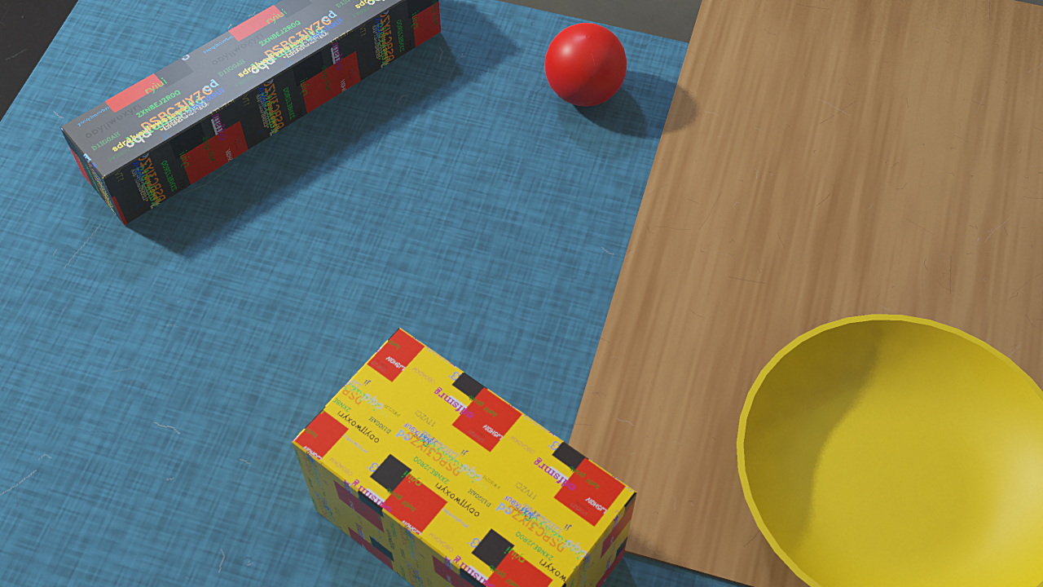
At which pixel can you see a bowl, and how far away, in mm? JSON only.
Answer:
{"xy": [896, 457], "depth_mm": 577}

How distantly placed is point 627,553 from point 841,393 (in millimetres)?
125

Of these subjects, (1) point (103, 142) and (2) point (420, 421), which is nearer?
(2) point (420, 421)

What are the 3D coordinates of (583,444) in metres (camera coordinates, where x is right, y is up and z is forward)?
(0.028, -0.069, 0.584)

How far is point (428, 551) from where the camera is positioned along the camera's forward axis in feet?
1.615

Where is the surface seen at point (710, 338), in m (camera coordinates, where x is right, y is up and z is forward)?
(0.090, -0.022, 0.613)

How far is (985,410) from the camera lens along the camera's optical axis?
1.907ft

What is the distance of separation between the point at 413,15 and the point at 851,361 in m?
0.293

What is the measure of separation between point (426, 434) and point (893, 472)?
0.705 feet

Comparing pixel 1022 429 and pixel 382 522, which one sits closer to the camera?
pixel 382 522

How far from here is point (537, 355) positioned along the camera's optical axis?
0.611m

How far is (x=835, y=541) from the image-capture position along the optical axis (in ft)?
1.826

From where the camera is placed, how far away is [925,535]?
55.8cm

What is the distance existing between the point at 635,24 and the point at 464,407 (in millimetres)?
752

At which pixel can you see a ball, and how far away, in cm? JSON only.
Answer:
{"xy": [585, 64], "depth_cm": 65.5}

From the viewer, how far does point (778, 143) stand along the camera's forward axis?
0.674 metres

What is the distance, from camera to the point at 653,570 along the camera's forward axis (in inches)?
21.92

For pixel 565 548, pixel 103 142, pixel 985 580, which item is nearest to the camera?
pixel 565 548

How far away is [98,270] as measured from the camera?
0.635 metres
